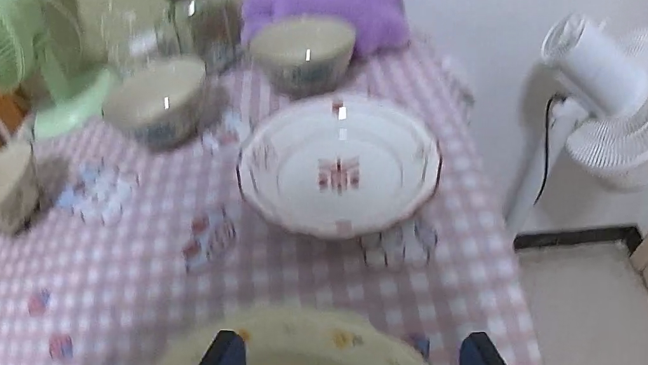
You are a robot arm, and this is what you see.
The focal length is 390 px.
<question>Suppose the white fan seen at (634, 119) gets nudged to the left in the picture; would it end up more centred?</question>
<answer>yes</answer>
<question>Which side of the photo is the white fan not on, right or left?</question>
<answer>left</answer>
